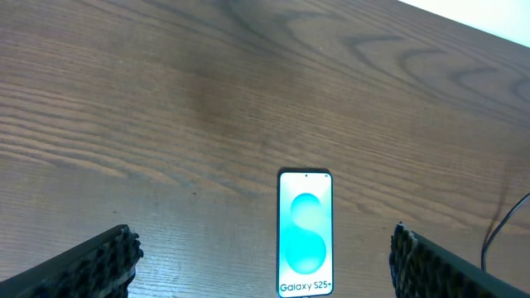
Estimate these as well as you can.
Measured against the claw, the phone lies right.
Counting only the direction the gripper points, the phone is ahead of the jaw tips by 19.3 centimeters.
